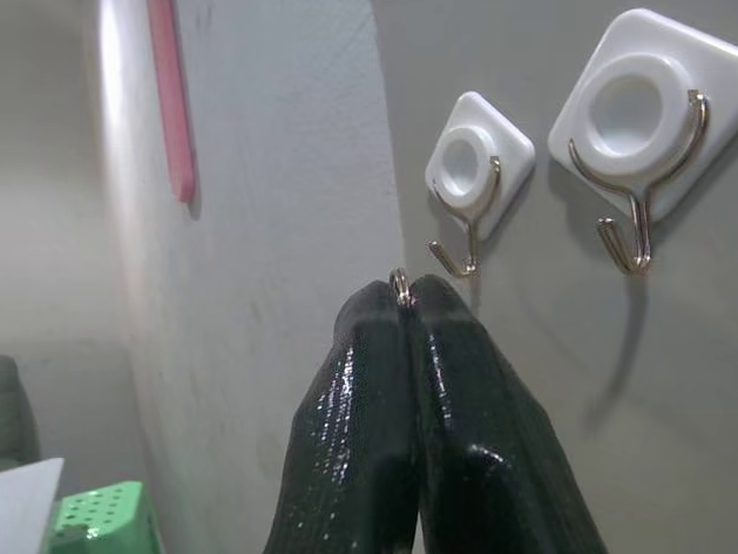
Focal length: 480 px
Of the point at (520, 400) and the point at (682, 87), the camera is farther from the point at (682, 87).
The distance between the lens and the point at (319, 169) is two hundred seventy-one millimetres.
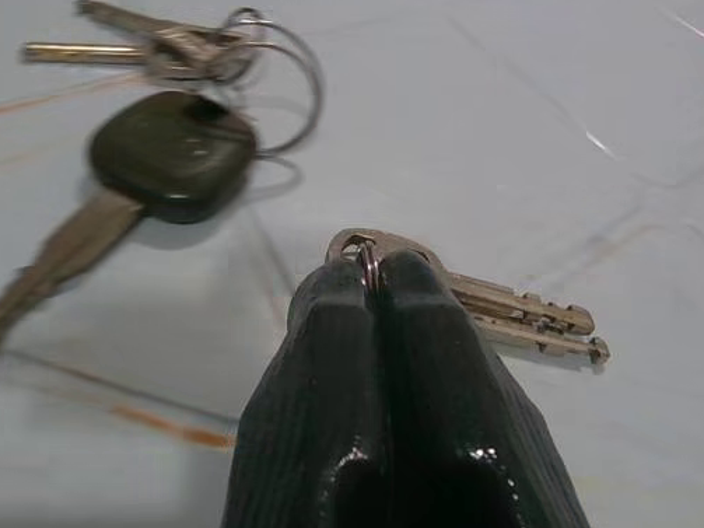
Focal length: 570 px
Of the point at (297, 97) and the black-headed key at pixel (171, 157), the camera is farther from the point at (297, 97).
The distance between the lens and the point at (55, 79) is one hundred thirty-eight millimetres.
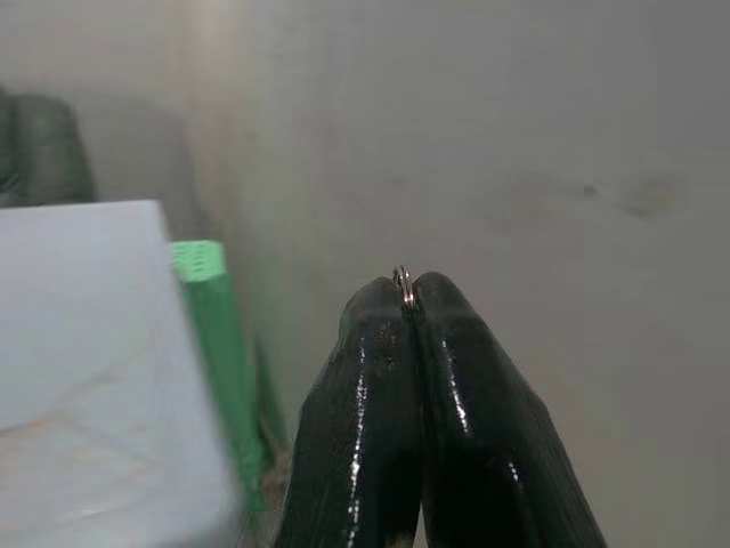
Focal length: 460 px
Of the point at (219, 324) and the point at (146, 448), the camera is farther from the point at (219, 324).
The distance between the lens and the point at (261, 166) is eight hundred eighty millimetres.
